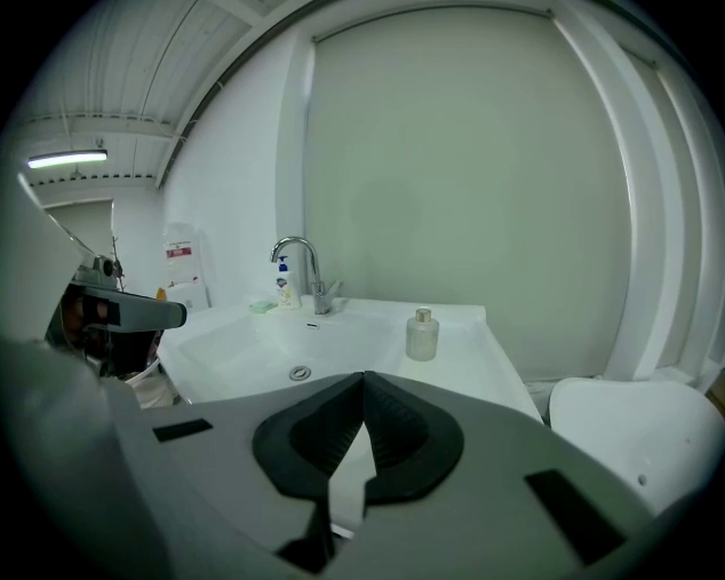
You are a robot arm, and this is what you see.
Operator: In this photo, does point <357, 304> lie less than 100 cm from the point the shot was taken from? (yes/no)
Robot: Yes.
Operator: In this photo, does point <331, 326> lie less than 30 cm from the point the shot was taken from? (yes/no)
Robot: No.
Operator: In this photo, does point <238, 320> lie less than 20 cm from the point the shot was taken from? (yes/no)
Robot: No.
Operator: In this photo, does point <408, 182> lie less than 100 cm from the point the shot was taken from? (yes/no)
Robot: Yes.
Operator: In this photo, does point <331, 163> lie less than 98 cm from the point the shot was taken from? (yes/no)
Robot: Yes.
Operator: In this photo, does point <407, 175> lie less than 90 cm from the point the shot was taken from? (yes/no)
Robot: Yes.
